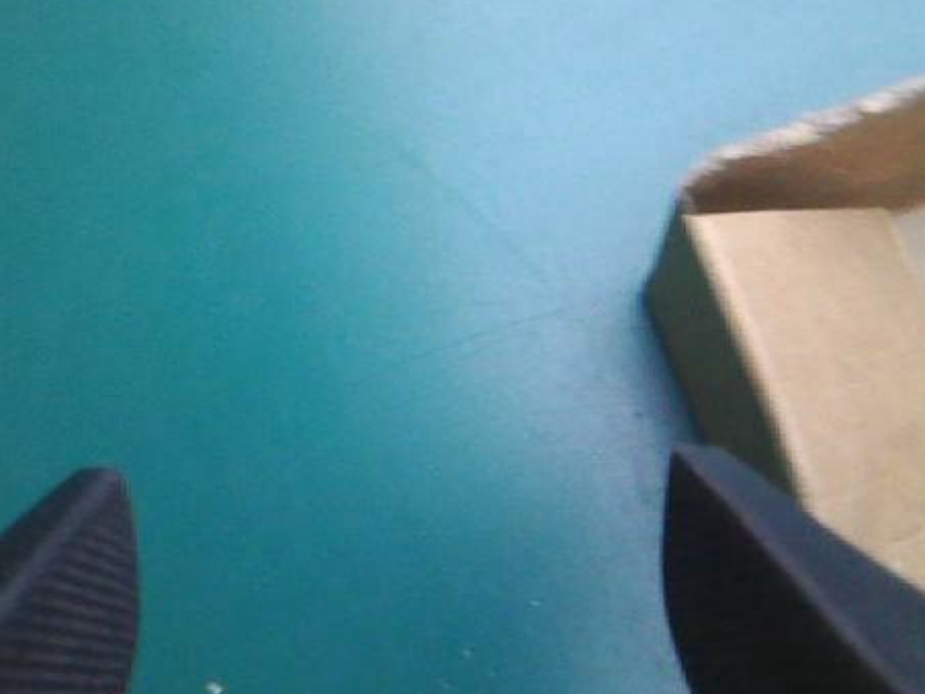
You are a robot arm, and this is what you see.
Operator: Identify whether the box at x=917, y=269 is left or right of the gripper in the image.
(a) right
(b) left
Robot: a
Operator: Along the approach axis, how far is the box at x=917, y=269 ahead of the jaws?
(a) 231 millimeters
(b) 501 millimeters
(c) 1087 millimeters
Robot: a
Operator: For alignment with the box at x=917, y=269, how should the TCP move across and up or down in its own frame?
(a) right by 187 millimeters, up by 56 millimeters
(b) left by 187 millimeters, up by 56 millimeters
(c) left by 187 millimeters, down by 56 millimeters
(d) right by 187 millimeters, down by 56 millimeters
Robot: d
